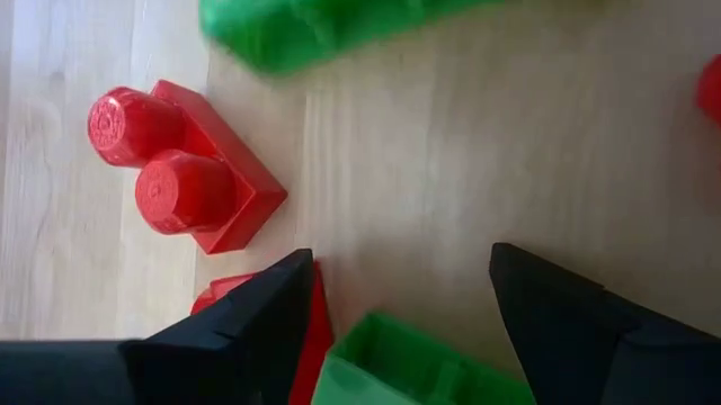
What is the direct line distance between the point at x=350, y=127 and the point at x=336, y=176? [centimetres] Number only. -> 1.8
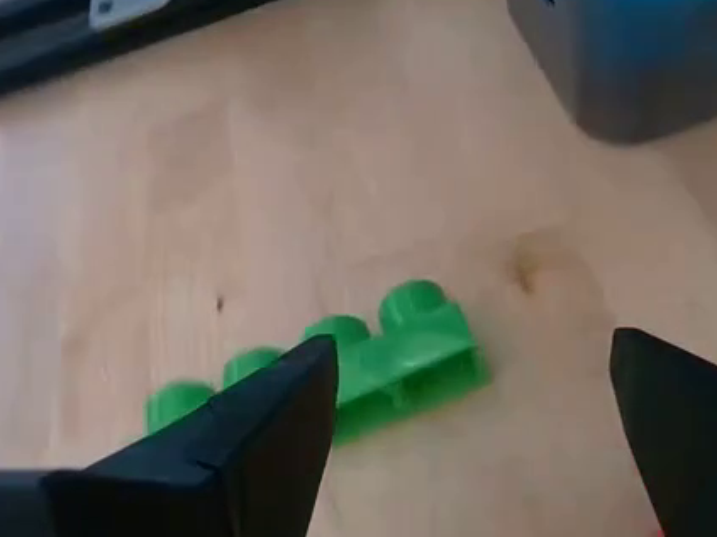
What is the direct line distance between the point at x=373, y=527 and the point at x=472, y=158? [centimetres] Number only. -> 15.3
